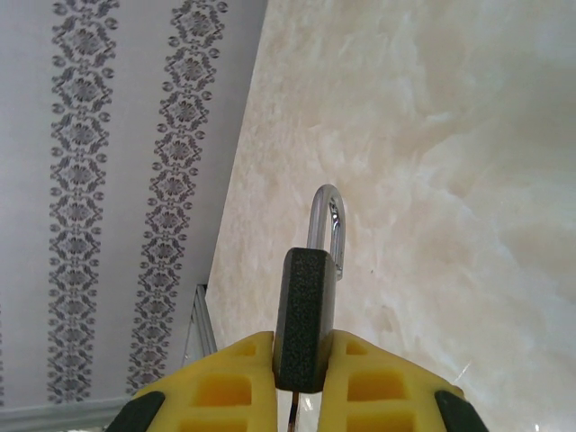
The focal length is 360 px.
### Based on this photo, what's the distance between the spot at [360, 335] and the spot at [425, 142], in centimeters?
Around 11.5 cm.

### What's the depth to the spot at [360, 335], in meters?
Around 0.210 m.

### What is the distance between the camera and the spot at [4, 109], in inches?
Depth: 17.7 in.

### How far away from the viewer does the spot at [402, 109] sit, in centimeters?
The camera is 19.4 cm from the spot at [402, 109].

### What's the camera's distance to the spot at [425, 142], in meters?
Around 0.177 m.

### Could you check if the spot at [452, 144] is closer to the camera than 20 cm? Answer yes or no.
Yes.

